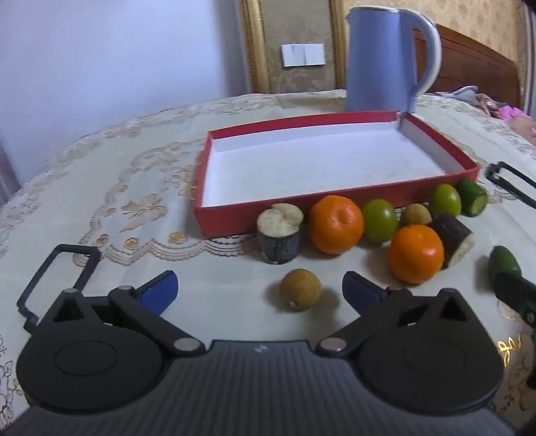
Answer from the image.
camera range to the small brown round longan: 0.147 metres.
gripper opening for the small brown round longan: 0.024 metres.
